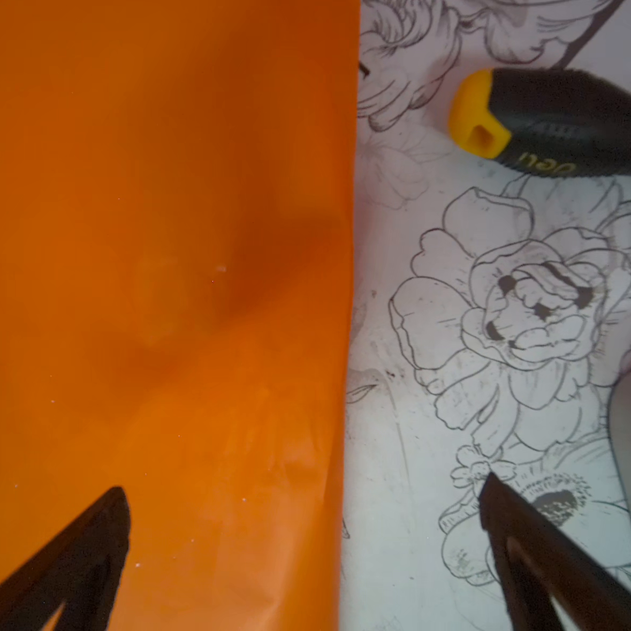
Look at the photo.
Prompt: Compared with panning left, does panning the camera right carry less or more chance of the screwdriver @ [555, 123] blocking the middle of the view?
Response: More.

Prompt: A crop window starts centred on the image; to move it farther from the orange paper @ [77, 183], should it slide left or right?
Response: Right.

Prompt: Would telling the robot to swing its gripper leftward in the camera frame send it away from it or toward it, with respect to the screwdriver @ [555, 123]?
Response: Away from it.

